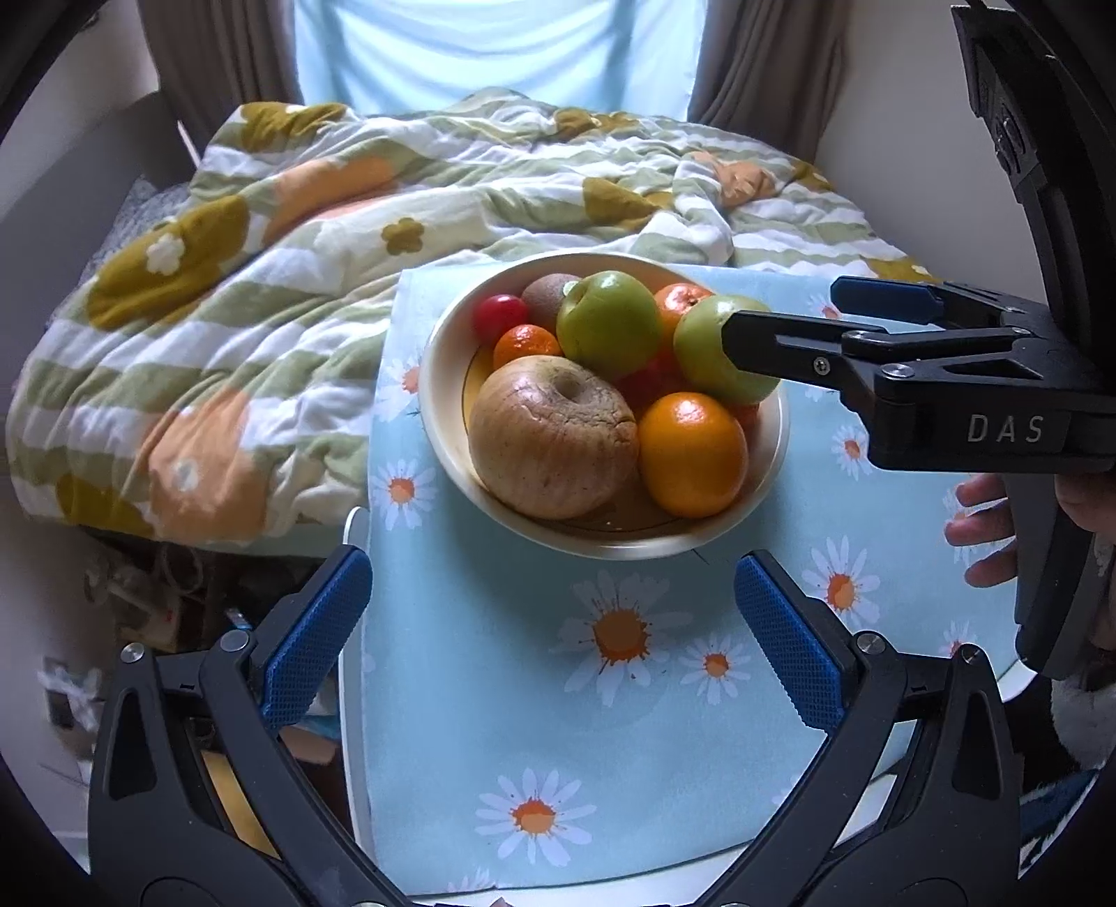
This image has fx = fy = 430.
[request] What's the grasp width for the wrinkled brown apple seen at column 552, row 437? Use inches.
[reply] 2.7
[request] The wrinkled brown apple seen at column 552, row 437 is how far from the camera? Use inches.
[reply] 6.1
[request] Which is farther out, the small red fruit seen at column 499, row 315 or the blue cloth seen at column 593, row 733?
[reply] small red fruit
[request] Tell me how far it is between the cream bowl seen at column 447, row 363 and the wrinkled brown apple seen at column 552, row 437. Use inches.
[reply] 4.0
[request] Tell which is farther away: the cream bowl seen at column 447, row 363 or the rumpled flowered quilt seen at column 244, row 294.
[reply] rumpled flowered quilt
